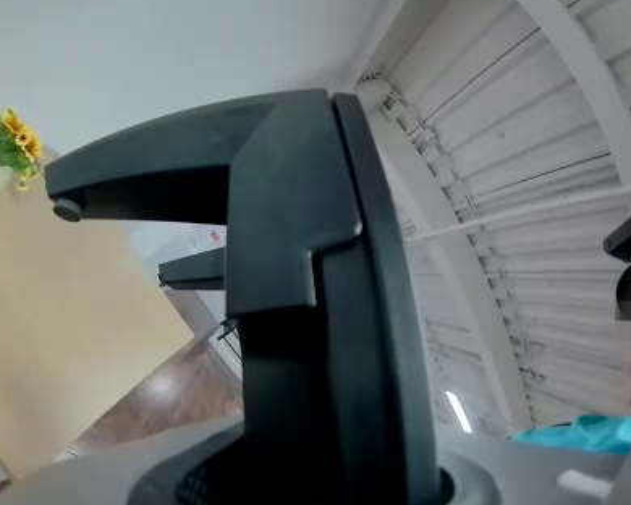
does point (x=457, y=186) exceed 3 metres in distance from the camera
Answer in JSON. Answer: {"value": false}
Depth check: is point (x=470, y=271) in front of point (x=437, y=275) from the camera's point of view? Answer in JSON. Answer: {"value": true}
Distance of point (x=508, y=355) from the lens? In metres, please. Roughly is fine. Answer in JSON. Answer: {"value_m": 2.0}
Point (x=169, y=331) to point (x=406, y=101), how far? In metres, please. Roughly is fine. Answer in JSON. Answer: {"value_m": 2.2}
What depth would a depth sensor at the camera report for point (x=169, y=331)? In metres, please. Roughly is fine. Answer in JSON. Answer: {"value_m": 0.8}
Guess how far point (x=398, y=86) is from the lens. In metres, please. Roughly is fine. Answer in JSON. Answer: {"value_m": 1.7}
